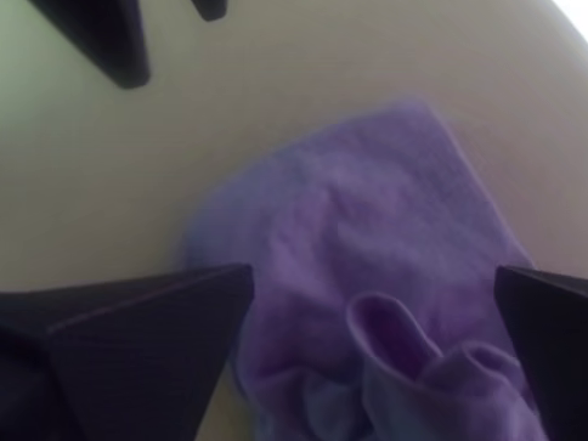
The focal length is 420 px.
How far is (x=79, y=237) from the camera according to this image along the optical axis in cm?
23.8

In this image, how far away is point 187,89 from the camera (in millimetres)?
258

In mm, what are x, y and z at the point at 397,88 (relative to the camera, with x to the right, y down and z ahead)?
(65, -84, 249)

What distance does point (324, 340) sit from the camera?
16.7 centimetres

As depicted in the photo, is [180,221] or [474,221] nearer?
[474,221]

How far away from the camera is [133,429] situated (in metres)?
0.063

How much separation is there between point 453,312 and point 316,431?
8.2 cm

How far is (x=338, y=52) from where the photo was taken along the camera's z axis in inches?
10.17

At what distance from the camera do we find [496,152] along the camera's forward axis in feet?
0.769

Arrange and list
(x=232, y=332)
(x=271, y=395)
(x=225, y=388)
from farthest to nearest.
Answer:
(x=225, y=388), (x=271, y=395), (x=232, y=332)

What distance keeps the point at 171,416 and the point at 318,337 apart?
0.098 m

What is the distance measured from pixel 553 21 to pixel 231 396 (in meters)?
0.353

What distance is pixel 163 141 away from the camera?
0.250m

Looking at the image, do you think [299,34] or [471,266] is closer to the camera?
[471,266]

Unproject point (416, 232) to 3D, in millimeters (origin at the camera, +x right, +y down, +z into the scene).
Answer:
(57, 6, 190)

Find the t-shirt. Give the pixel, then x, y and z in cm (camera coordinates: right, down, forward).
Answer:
[378, 205], at (3.9, -0.7, 19.3)

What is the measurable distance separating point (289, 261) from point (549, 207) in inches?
6.54

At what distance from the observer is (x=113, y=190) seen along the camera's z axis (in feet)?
0.800
